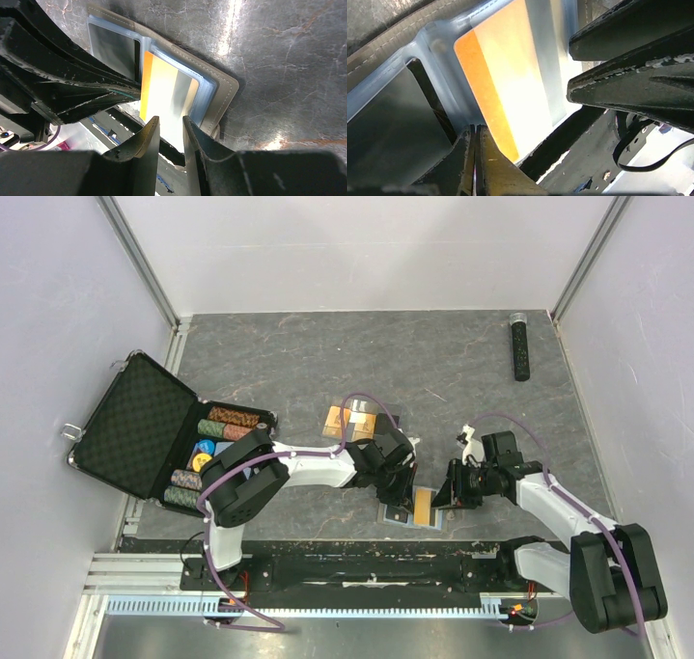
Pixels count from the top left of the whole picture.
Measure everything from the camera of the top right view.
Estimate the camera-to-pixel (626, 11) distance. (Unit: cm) 12.7
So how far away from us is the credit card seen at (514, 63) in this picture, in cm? 13.3
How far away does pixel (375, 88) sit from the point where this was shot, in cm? 10.4
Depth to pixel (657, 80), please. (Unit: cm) 11.8
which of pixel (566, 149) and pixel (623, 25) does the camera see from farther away pixel (566, 149)
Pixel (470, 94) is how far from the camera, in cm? 12.4
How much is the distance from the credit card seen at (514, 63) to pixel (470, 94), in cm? 2.4
